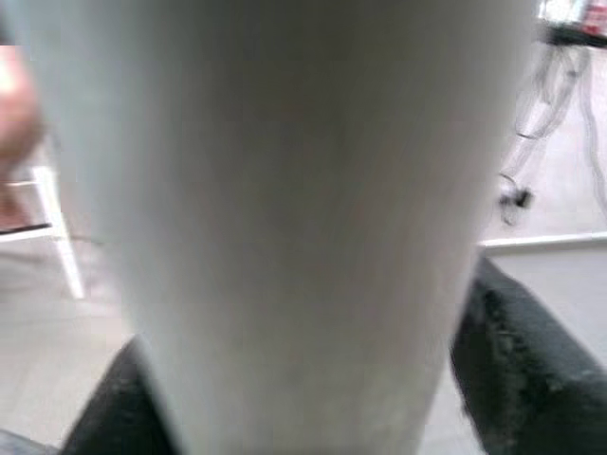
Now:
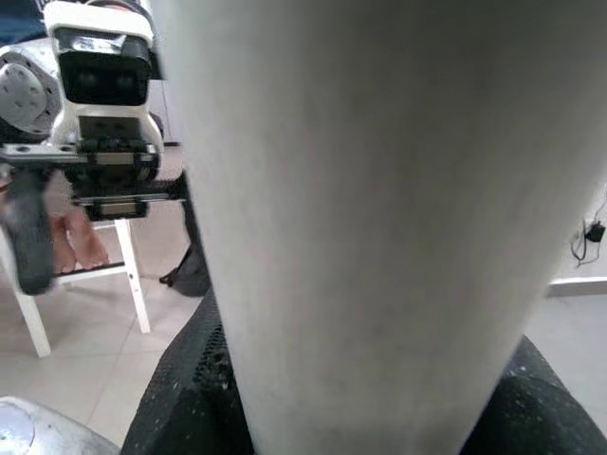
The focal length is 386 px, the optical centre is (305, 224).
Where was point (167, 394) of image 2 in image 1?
on the gripper
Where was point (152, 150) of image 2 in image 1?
moved
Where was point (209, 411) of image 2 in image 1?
on the gripper
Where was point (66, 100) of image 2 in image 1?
out of view
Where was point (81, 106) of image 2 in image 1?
out of view
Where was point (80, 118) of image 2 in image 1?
out of view
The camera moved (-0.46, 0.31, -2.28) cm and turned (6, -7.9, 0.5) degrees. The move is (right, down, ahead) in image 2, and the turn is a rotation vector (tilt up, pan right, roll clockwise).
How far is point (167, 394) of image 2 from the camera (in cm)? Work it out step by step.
Match in image 1: it moves with the camera, so can't triangulate
Depth ≈ 6.0 cm
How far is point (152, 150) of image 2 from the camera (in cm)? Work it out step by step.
Match in image 1: it moved, so can't triangulate
Depth ≈ 23.2 cm
